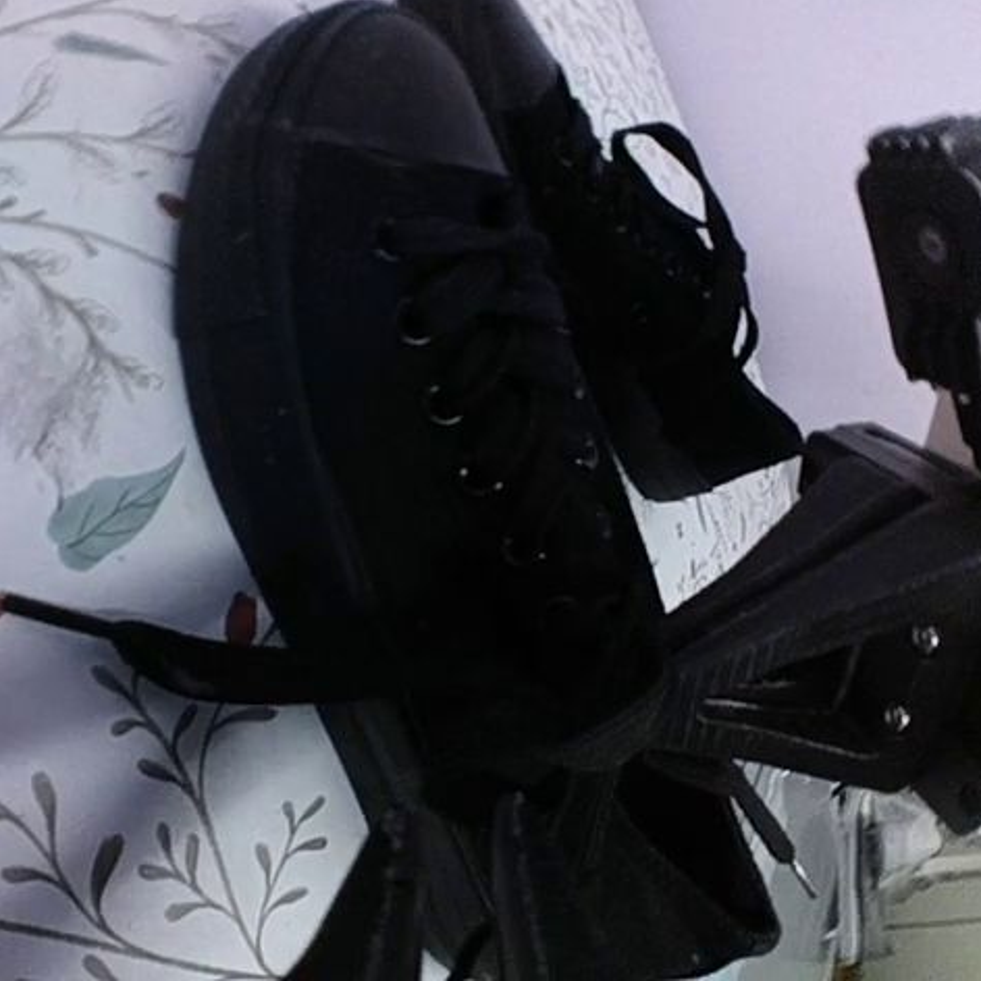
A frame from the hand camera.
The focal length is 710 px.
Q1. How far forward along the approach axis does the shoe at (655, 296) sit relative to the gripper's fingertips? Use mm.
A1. About 176 millimeters.

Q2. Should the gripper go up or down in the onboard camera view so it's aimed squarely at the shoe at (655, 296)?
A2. Up.

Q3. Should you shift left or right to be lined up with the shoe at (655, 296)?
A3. Right.

